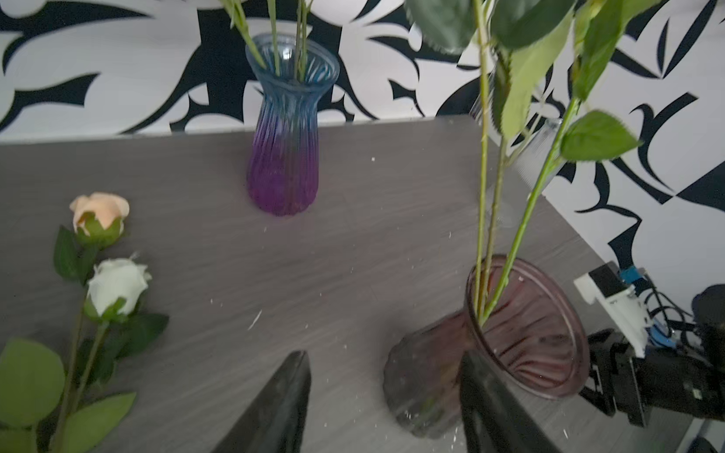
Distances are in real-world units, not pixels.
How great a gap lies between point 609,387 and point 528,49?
1.157ft

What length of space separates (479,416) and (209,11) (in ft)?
1.825

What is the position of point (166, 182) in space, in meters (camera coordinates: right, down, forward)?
(-0.290, -0.064, 0.454)

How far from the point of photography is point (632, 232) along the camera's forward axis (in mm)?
604

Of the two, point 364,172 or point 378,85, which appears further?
point 378,85

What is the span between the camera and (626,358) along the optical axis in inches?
11.73

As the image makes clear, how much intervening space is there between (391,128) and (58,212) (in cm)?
57.4

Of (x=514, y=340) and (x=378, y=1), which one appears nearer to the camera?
(x=514, y=340)

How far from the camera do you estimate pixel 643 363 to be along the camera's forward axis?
298 mm

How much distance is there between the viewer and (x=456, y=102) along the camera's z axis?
31.61 inches

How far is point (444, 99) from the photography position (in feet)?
2.538

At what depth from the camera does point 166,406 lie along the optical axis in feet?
1.031

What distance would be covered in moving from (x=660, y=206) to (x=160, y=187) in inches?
35.52

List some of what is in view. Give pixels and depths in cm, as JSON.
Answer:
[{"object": "peach rose", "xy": [100, 209], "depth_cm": 36.4}]

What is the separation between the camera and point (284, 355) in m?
0.362

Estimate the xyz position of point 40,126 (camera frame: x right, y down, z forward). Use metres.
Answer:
(-0.469, -0.139, 0.452)

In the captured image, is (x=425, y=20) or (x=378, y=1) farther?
(x=378, y=1)

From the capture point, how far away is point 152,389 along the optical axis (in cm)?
31.9
